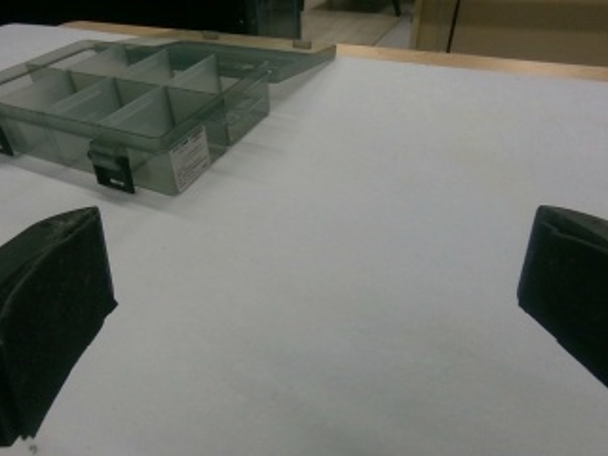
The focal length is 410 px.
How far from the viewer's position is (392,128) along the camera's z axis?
1.011 feet

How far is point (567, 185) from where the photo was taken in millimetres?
244

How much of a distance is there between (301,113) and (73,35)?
41.1 cm

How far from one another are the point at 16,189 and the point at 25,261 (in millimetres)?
249

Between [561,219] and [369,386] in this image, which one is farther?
[369,386]

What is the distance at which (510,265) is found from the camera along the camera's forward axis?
0.649 ft

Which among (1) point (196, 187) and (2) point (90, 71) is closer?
(1) point (196, 187)

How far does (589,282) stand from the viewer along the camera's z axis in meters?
0.07

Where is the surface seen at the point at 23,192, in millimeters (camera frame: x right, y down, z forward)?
(-182, -23, 258)

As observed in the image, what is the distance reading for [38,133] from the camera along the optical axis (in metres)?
0.26

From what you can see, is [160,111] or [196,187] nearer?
[196,187]

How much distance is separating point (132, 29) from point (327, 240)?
0.55 metres

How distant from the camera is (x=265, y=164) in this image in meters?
0.28

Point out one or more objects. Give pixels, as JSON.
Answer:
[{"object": "box", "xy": [118, 109]}]

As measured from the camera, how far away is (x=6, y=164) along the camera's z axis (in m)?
0.28

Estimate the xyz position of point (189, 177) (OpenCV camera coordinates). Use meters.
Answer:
(-0.072, -0.032, 0.256)

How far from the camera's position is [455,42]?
55.70 inches

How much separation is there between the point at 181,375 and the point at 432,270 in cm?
12.1
